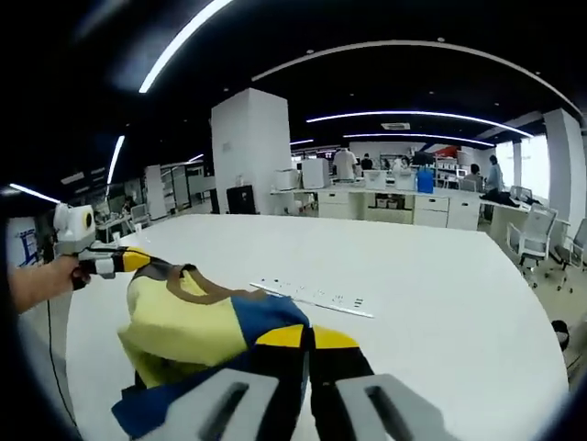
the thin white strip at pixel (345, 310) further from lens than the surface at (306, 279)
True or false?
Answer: False.
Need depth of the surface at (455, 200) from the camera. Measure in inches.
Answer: It's about 61 in away.
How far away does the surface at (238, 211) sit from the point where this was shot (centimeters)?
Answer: About 272 cm from the camera.
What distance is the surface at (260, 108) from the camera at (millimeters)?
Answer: Close to 2516 mm.
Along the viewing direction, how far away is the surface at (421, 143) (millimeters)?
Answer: Estimated at 4743 mm.
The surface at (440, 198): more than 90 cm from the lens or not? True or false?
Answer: True.
